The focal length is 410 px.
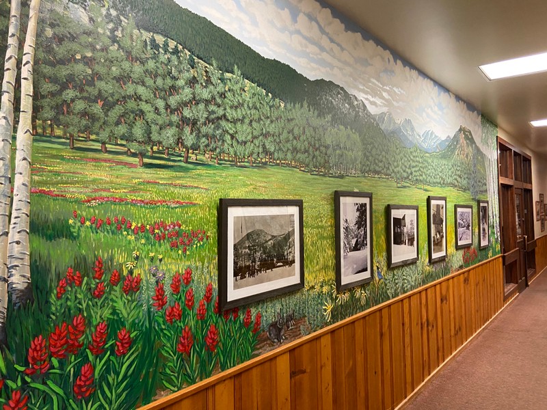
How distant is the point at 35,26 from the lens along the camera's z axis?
1155 mm

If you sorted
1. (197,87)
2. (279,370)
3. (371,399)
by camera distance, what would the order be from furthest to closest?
(371,399), (279,370), (197,87)

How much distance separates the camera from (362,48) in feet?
9.10

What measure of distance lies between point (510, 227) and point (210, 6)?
6253 millimetres

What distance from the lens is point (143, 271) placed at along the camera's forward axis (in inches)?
55.2

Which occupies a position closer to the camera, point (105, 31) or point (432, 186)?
point (105, 31)

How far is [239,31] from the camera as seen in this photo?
183cm

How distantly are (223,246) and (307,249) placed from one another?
2.06 ft

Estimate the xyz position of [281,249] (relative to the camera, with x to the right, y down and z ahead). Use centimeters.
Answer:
(4, 21, 198)

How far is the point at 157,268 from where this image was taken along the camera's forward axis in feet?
4.73

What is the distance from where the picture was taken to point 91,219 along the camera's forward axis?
1.27 m

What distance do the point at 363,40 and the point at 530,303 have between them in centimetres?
541

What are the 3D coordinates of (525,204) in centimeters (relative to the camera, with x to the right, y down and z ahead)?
(489, -1, 796)

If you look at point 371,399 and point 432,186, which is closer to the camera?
point 371,399

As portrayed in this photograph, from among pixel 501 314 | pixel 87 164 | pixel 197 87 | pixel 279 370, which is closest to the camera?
pixel 87 164

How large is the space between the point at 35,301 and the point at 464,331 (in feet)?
14.3

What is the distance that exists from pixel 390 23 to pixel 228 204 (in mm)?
1845

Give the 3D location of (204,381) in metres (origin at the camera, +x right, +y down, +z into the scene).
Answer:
(-0.27, 0.69, 1.60)

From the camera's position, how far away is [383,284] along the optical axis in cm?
291

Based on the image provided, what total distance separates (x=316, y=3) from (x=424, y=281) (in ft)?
7.92

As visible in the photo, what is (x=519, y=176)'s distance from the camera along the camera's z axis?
737 cm

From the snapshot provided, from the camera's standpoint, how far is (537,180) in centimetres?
909

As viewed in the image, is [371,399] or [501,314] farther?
[501,314]
